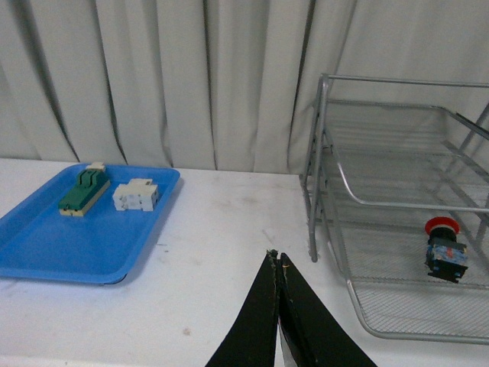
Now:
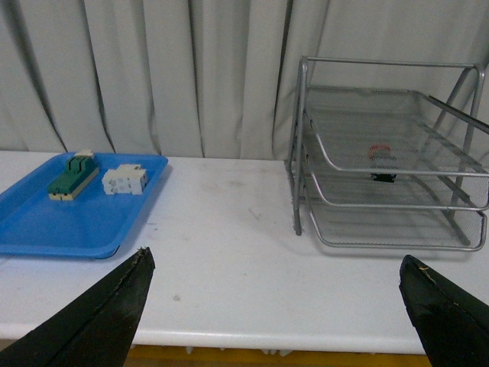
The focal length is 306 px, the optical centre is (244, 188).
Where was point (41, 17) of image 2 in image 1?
[54, 29]
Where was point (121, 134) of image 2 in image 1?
[132, 145]
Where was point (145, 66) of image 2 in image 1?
[158, 77]
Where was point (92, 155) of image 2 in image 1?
[103, 168]
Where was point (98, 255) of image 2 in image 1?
[107, 282]
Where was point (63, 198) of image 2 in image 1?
[74, 214]
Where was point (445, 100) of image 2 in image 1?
[474, 120]
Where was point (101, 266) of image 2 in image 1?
[110, 292]
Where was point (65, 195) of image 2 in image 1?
[75, 211]
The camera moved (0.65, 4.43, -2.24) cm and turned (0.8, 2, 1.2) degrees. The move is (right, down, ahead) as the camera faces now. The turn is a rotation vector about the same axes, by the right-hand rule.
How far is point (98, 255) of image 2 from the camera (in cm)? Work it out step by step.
Match in image 1: (107, 282)
Lens distortion: small
Corrected for the turn = (107, 282) rotated by (-0.8, -2, -1.2) degrees = (95, 291)
Shift in y = 291 - 255 = 36 px
Pixels from centre = 291 - 188 = 103 px
Depth = (focal length * move down - pixels from centre * move ahead) / shift = (306 * 4.43 - 103 * (-2.24)) / 36 = (1355.58 - (-230.72)) / 36 = 1586.3 / 36 = 44.1 cm
